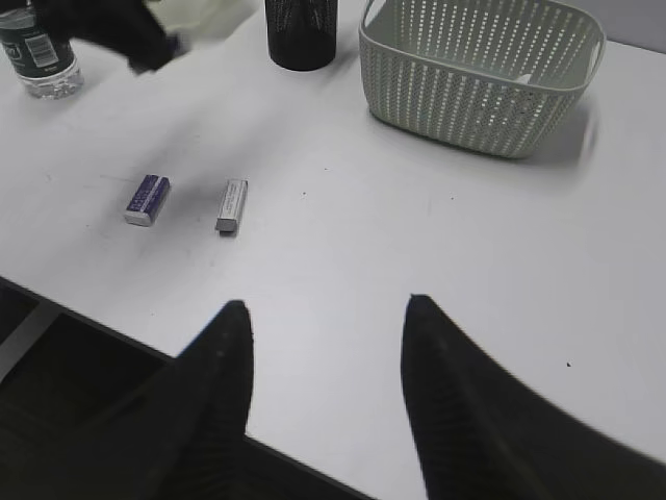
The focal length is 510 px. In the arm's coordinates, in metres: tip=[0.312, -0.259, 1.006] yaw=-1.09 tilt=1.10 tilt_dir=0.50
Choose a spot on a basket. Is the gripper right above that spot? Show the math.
Basket: at (480, 75)
Spot straight below the gripper: below the image
Gap right in the image ~ 0.120 m
Gap up in the image ~ 0.293 m
Image right, in the arm's axes = (cos(yaw), sin(yaw)) = (cos(-1.09), sin(-1.09)) = (0.462, -0.887)
Image up, in the arm's axes = (-sin(yaw), cos(yaw)) = (0.887, 0.462)
Move = gap right * image right + gap up * image up = 0.120 * (0.462, -0.887) + 0.293 * (0.887, 0.462) = (0.315, 0.029) m
Goal = tip + move = (0.312, -0.259) + (0.315, 0.029) = (0.627, -0.230) m
Distance to move = sqrt(0.315**2 + 0.029**2) = 0.316 m
Lined up (within 0.02 m)? 0.316 >= 0.02, so no
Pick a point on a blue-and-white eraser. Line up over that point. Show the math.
Blue-and-white eraser: at (144, 207)
Spot straight below the gripper: below the image
Gap right in the image ~ -0.153 m
Gap up in the image ~ 0.221 m
Image right, in the arm's axes = (cos(yaw), sin(yaw)) = (cos(-1.09), sin(-1.09)) = (0.462, -0.887)
Image up, in the arm's axes = (-sin(yaw), cos(yaw)) = (0.887, 0.462)
Move = gap right * image right + gap up * image up = -0.153 * (0.462, -0.887) + 0.221 * (0.887, 0.462) = (0.125, 0.238) m
Goal = tip + move = (0.312, -0.259) + (0.125, 0.238) = (0.437, -0.021) m
Distance to move = sqrt(0.125**2 + 0.238**2) = 0.269 m
Lined up before moving (within 0.02 m)? 0.269 >= 0.02, so no
